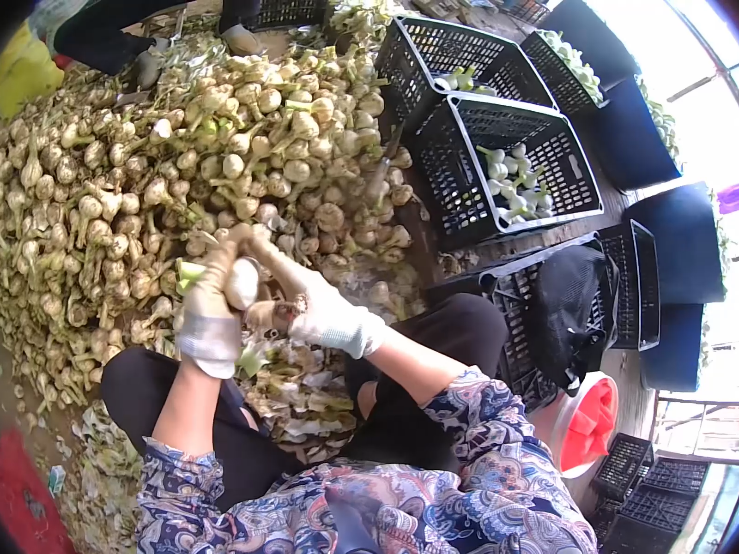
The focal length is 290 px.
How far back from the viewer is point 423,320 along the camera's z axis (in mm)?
392

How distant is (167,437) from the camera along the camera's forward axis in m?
0.21

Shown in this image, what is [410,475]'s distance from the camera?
0.22 m

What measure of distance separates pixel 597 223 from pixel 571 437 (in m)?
0.88

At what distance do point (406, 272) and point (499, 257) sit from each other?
253 millimetres

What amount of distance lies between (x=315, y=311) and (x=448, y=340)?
0.18 metres

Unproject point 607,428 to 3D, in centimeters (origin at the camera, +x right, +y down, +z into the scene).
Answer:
(63.3, 39.5, 47.2)

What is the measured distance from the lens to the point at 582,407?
40.0 cm

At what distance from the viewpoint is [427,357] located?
0.966ft

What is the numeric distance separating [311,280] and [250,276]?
6.5cm

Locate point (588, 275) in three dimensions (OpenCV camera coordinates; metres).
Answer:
(0.417, -0.007, 0.426)

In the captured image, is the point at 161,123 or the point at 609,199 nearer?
the point at 161,123

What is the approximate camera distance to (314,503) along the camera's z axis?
0.18 m

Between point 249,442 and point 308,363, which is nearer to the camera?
point 249,442

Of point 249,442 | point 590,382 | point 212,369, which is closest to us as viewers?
point 212,369

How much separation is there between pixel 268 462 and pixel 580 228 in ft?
3.73

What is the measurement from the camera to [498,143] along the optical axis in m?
0.67

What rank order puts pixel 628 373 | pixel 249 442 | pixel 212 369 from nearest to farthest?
pixel 212 369 → pixel 249 442 → pixel 628 373

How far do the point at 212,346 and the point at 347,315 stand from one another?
140 millimetres

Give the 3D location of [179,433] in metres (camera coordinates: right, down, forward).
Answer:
(-0.198, 0.160, 0.213)

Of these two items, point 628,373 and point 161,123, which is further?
point 628,373

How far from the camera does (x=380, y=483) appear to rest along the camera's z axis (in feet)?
0.72

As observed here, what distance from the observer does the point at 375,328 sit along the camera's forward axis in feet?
0.94
